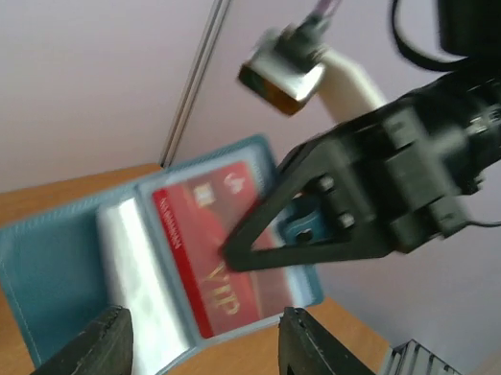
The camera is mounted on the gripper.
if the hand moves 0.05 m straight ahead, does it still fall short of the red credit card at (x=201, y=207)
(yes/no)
Yes.
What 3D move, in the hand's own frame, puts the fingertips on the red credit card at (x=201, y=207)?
Left by 0.004 m, then down by 0.023 m, then forward by 0.108 m.
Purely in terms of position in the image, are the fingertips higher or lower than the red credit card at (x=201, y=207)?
Lower.
